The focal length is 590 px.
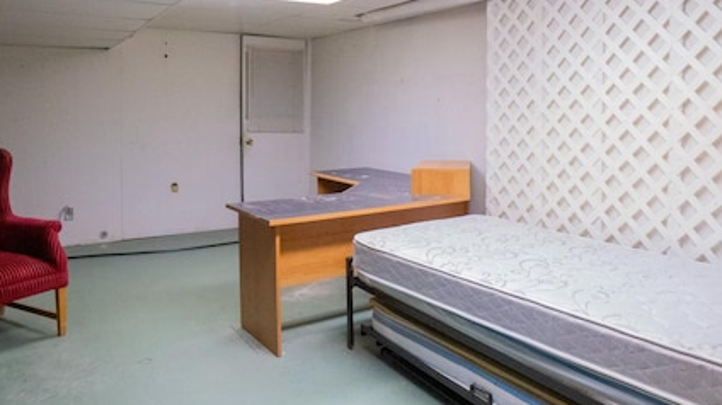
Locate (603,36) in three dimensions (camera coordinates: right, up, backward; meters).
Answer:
(1.17, 0.80, -2.89)

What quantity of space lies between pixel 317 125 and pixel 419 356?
392cm

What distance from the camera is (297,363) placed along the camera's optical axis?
285 cm

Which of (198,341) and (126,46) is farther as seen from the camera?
(126,46)

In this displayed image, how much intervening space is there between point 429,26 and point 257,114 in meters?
2.34

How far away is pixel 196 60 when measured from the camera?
569 cm

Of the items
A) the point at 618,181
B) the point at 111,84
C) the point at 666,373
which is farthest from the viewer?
the point at 111,84

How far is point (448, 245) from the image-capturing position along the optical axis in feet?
8.67

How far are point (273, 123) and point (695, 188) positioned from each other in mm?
4330

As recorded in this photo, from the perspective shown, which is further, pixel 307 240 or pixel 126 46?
pixel 126 46

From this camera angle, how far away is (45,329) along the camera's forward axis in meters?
3.28

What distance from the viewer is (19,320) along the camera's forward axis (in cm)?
342

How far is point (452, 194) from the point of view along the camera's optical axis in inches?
145

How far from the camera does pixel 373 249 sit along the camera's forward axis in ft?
8.88

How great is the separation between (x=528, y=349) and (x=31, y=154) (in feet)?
15.3

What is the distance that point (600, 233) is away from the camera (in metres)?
2.98

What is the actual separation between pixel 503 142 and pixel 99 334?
2538 millimetres

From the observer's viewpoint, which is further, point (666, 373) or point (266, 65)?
point (266, 65)

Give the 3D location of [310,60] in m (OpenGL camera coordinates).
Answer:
(-0.52, 1.45, -6.09)

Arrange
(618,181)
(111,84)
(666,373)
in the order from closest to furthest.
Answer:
(666,373), (618,181), (111,84)

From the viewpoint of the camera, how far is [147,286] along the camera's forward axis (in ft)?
13.5

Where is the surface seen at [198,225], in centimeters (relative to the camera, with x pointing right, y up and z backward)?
(-163, -23, -592)

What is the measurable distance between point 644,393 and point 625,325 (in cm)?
19
